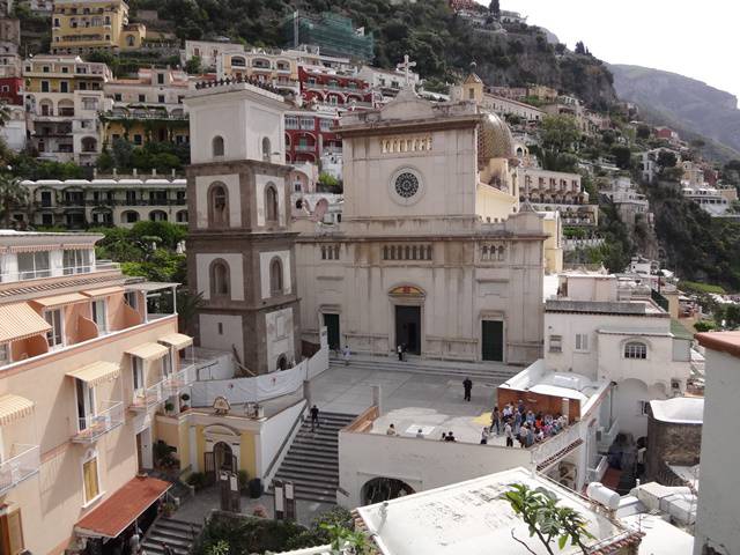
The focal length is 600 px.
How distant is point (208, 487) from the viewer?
71.1 feet

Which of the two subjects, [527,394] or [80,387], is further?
[527,394]

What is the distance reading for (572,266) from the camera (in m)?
51.0

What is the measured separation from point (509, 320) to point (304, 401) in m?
10.9

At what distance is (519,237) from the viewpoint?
28328 mm

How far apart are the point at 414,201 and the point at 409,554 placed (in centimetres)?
2071

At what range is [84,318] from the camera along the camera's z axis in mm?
18922

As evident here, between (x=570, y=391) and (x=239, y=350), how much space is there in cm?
1358

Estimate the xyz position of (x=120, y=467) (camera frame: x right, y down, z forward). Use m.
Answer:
(-8.01, 6.11, 19.44)

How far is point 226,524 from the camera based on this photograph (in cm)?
1888

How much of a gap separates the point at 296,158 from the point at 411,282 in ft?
145

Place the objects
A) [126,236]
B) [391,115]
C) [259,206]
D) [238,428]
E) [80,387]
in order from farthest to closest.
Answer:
[126,236]
[391,115]
[259,206]
[238,428]
[80,387]

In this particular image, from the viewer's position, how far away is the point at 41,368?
52.4ft

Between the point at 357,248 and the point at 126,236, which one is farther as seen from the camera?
the point at 126,236

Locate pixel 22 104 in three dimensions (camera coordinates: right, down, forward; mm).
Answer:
(-40259, -20029, 70062)

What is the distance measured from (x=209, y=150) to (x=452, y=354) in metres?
14.9

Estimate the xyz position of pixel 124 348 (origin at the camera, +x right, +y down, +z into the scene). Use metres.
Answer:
(-8.01, 2.32, 19.72)

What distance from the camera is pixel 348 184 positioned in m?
32.0

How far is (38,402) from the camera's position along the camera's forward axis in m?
15.9

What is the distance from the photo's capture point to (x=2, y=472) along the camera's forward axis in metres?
14.0

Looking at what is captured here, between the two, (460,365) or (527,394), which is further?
(460,365)

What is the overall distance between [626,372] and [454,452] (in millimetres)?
9959

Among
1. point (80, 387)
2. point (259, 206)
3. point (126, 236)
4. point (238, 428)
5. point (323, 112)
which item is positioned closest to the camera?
point (80, 387)
